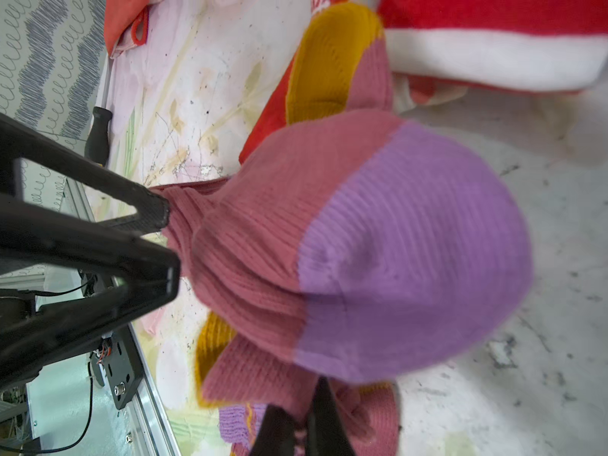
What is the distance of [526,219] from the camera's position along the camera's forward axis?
3.98 inches

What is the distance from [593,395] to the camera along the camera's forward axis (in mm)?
92

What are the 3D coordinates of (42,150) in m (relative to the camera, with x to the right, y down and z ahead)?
(-0.111, -0.031, 0.103)

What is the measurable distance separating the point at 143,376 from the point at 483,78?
1.207 ft

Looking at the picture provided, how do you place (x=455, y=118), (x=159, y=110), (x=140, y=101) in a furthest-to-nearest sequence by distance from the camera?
(x=140, y=101) > (x=159, y=110) > (x=455, y=118)

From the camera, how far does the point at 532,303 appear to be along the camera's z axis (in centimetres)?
10.0

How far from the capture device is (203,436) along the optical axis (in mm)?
218

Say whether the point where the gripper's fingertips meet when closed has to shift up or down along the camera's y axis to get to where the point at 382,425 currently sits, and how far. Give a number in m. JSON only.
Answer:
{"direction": "down", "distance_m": 0.039}

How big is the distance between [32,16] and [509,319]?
0.582 metres

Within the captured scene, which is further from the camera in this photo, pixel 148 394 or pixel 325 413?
pixel 148 394

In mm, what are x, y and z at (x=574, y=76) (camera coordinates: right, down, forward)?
(76, -40, 74)

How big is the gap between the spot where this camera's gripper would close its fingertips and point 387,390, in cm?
5.7

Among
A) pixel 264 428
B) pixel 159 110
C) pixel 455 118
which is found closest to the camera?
pixel 264 428

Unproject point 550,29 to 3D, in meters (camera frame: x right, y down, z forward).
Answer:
(0.070, -0.053, 0.075)

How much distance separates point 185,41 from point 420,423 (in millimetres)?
323

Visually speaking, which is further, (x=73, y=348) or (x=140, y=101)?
(x=140, y=101)

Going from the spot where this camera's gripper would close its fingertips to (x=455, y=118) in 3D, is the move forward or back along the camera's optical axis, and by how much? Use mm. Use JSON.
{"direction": "forward", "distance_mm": 18}

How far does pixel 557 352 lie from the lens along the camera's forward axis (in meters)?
0.097

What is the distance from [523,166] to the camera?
102 millimetres

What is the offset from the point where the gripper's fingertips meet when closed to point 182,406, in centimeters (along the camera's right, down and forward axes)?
(-11.1, 10.6, 14.0)

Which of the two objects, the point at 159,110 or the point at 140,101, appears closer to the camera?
the point at 159,110

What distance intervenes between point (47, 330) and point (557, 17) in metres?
0.159

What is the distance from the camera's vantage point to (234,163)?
19.7 cm

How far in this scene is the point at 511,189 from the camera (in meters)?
0.104

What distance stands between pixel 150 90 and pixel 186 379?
284mm

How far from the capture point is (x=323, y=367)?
6.5 cm

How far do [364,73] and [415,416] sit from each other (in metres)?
0.140
